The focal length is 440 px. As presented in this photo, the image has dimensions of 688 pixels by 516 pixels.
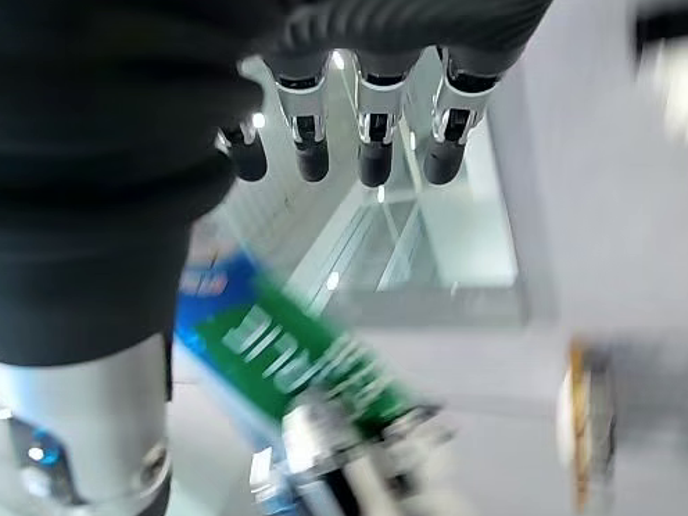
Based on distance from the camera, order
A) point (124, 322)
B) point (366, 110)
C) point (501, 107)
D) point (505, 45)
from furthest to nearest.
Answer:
point (501, 107) → point (366, 110) → point (505, 45) → point (124, 322)

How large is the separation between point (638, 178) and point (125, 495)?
1.812 feet

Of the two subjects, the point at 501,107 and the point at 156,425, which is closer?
the point at 156,425

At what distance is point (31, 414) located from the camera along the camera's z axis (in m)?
0.079

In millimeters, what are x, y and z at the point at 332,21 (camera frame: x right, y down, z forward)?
(-2, -45, 85)

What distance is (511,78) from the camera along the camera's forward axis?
19.00 inches

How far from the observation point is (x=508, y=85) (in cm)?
48.6

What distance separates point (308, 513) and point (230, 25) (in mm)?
335

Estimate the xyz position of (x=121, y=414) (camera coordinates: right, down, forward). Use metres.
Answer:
(-0.045, 0.032, 0.087)

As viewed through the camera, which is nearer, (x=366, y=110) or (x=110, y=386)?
(x=110, y=386)

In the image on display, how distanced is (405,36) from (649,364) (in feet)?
2.301

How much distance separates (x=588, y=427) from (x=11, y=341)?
2.292 feet

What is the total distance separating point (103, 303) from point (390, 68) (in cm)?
9.4

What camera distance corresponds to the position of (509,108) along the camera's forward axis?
0.500 meters

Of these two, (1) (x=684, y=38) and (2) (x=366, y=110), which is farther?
(1) (x=684, y=38)

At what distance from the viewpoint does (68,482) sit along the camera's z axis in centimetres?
9.9

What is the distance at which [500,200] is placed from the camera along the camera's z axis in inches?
22.21

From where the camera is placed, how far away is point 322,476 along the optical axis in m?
0.303

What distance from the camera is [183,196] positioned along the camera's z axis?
0.066m

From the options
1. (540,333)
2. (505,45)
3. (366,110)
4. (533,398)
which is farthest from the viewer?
(533,398)

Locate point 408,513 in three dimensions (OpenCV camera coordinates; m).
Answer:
(0.048, 0.191, 0.317)

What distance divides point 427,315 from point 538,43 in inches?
17.32

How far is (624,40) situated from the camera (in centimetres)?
42.1
